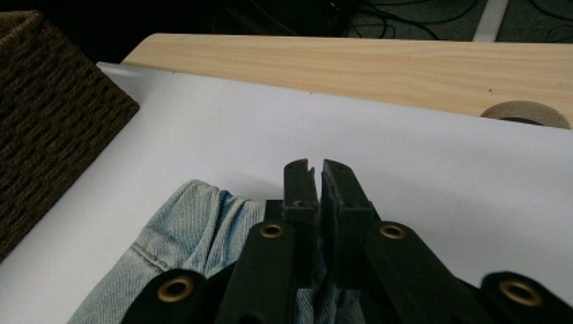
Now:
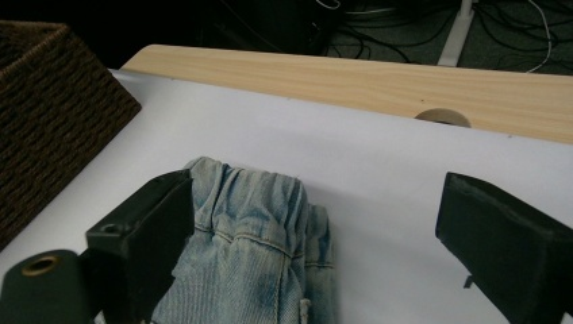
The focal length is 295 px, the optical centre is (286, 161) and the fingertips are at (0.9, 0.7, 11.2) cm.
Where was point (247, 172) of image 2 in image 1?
[255, 204]
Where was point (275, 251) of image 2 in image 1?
out of view
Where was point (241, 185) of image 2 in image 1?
[244, 224]
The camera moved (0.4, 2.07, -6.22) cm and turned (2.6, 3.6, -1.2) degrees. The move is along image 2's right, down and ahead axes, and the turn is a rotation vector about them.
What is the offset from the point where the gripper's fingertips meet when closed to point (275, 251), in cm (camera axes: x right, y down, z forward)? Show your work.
In image 1: out of view, so can't triangulate
Depth ~ 15.7 cm
Right of the camera = (x - centre x) * depth / focal length = (275 - 286) * 15.7 / 295 = -0.6 cm
Down from the camera = (y - centre y) * depth / focal length = (251 - 161) * 15.7 / 295 = 4.8 cm
From the fingertips = (right, down, depth) - fingertips = (-0.6, 4.8, 15.7) - (0.9, 0.7, 11.2) = (-1.5, 4.1, 4.5) cm
Is that point where the fingertips would close? no
